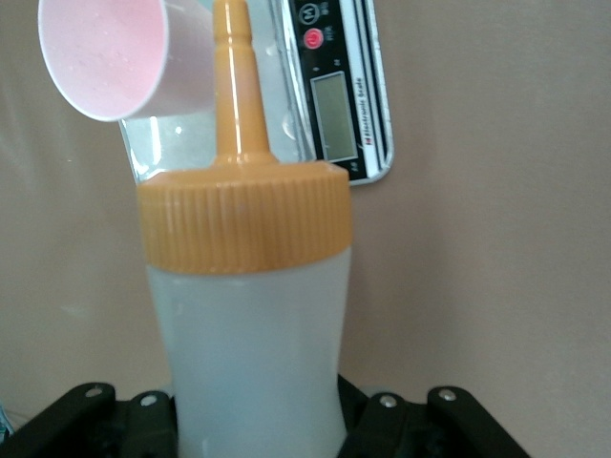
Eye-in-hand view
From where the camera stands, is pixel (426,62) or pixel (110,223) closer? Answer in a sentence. Pixel (426,62) is nearer the lens.
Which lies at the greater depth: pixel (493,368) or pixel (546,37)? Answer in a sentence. Pixel (493,368) is the more distant one.
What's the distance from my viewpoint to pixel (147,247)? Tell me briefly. Estimated at 95 mm.
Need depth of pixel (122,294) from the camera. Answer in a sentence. Its depth is about 385 mm.
